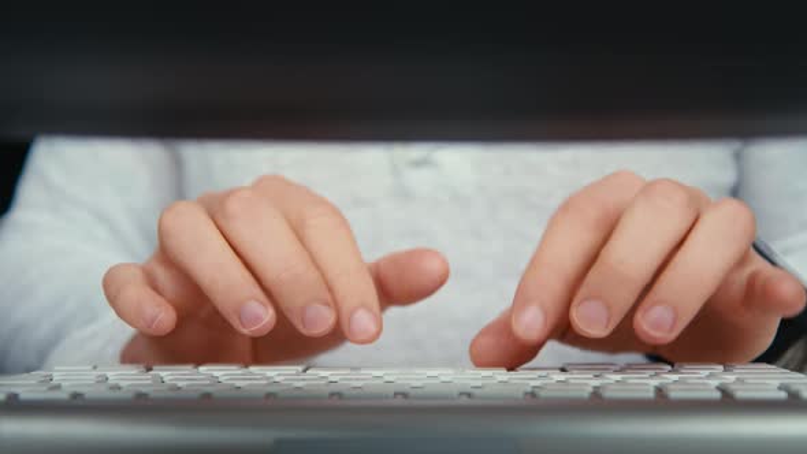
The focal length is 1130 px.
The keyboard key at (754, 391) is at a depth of 11 inches.
